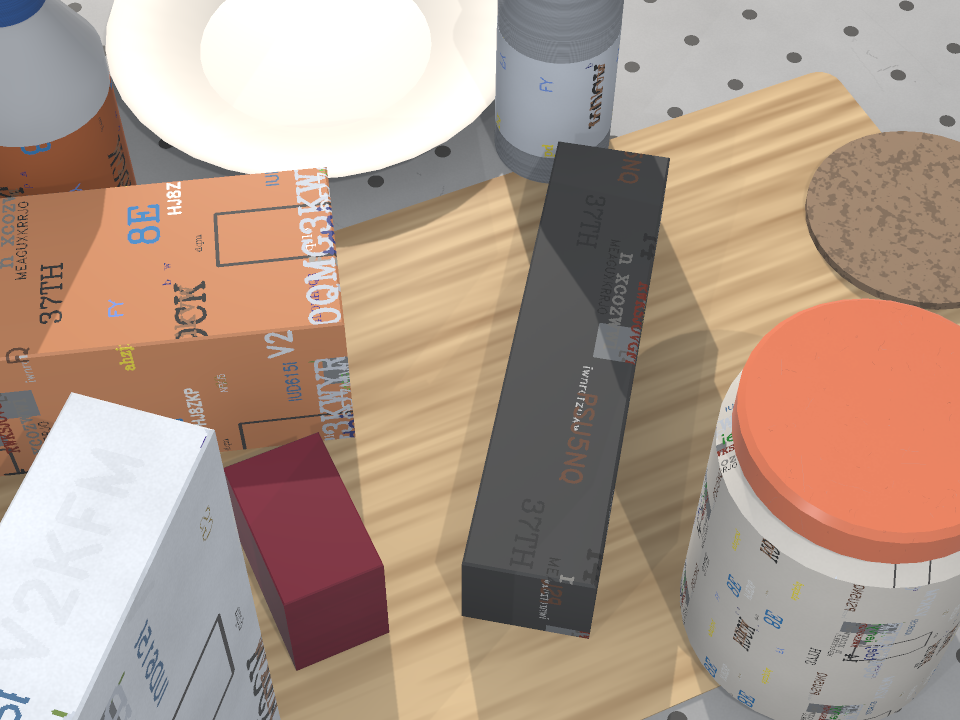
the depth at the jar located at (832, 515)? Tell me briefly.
Its depth is about 42.2 cm.
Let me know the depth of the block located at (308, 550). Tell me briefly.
Roughly 49.9 cm.
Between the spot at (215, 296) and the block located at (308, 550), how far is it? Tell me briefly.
~9.1 cm
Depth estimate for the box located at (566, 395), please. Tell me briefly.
It's roughly 54.5 cm from the lens.
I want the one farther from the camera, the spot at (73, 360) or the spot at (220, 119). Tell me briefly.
Farther: the spot at (220, 119)
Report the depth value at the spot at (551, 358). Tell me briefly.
Looks like 55.4 cm.
